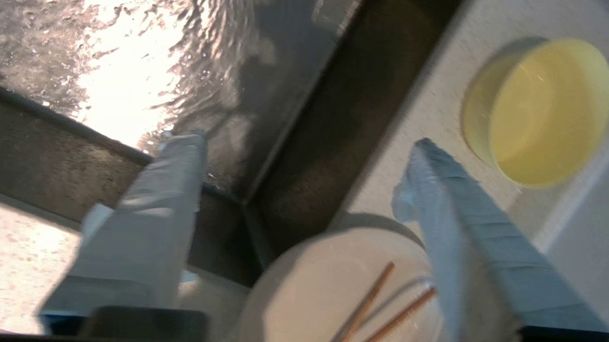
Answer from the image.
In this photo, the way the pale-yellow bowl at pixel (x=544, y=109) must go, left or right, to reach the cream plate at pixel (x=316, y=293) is left.
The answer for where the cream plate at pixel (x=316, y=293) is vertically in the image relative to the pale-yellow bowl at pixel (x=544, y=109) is down.
